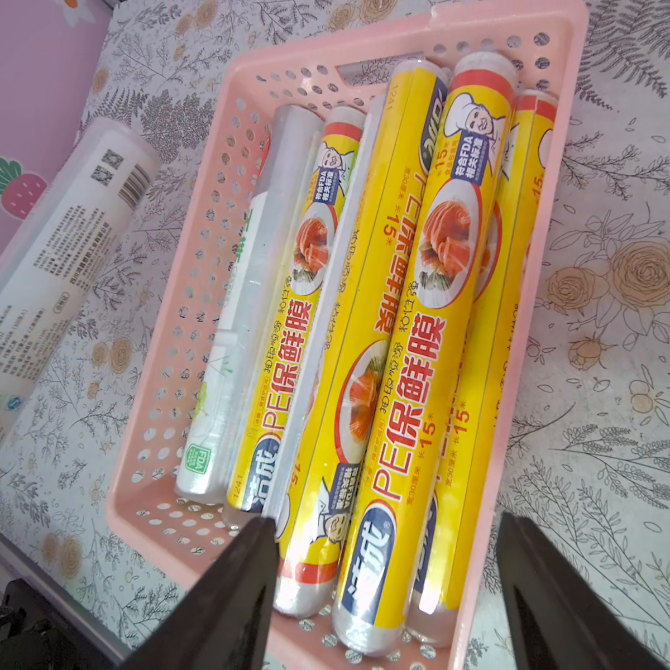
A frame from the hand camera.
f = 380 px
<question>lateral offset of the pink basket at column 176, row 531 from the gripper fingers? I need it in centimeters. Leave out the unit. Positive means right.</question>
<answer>-14.5</answer>
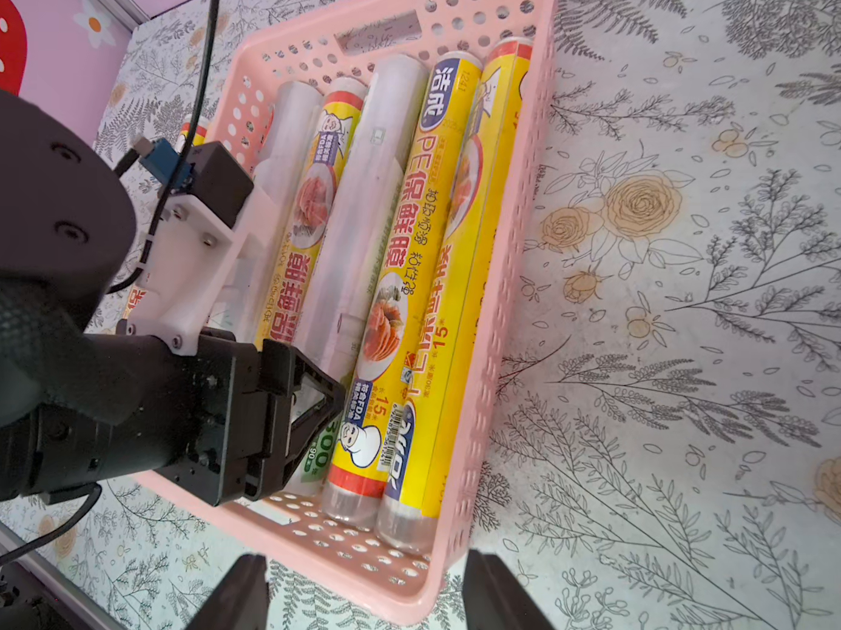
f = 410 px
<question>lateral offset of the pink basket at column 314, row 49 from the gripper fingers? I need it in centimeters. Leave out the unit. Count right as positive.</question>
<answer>-4.0</answer>
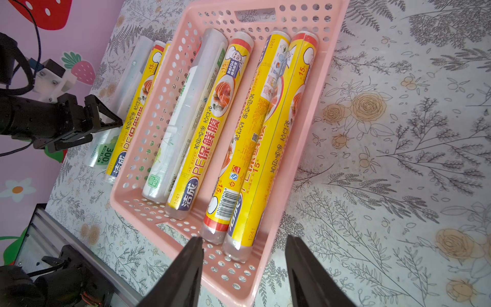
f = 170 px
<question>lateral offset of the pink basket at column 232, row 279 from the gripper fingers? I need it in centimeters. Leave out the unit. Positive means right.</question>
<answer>-1.1</answer>
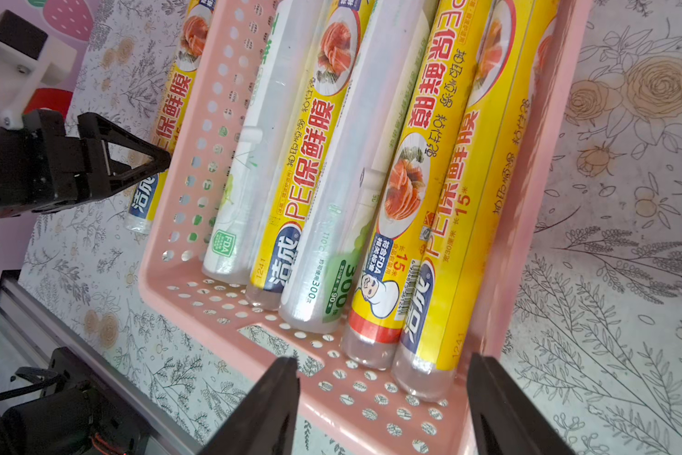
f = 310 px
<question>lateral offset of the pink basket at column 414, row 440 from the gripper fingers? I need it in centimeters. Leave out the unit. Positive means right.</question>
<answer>1.7</answer>
